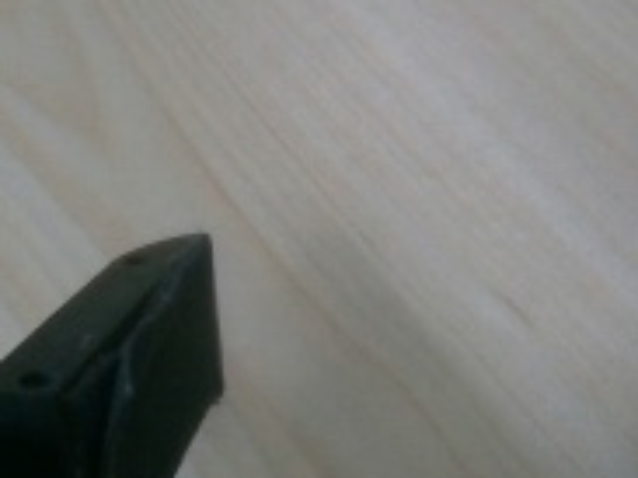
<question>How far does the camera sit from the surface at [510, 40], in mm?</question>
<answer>approx. 128 millimetres</answer>
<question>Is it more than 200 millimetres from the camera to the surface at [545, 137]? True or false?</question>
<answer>false</answer>
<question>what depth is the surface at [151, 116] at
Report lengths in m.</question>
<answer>approx. 0.135 metres</answer>
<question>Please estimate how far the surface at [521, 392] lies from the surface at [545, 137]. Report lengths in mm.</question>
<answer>approx. 42 millimetres</answer>
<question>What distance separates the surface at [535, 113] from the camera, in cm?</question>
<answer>approx. 12.3 centimetres</answer>
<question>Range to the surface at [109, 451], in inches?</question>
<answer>approx. 2.7 inches</answer>
